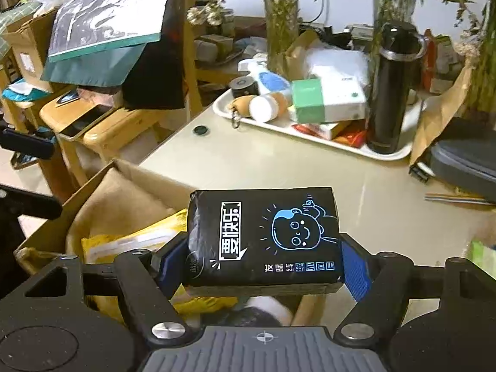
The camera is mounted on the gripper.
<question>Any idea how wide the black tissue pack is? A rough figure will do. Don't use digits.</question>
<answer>sixty-one millimetres</answer>
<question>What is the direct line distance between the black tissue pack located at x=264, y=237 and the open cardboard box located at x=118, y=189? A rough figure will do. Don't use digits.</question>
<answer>two hundred thirty-eight millimetres</answer>
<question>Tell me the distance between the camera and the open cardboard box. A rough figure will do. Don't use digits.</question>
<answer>three hundred ten millimetres</answer>
